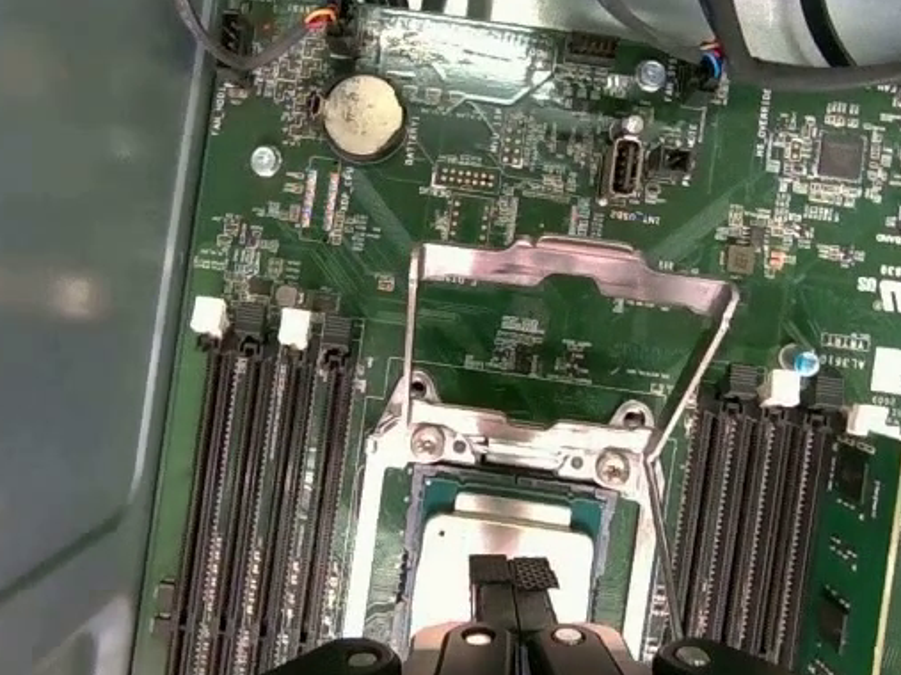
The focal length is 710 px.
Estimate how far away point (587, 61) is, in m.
0.179
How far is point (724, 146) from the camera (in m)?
0.180
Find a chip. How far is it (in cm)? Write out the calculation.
Position in the image: (839, 151)
Edge pixels: (818, 153), (862, 160)
Size in pixels = √((862 − 818)² + (160 − 153)²) = 45 px
True size ≈ 1.2 cm
Depth = focal length × true size ÷ size in pixels = 710 × 1.2 ÷ 45 = 18.9 cm
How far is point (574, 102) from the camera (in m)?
0.180
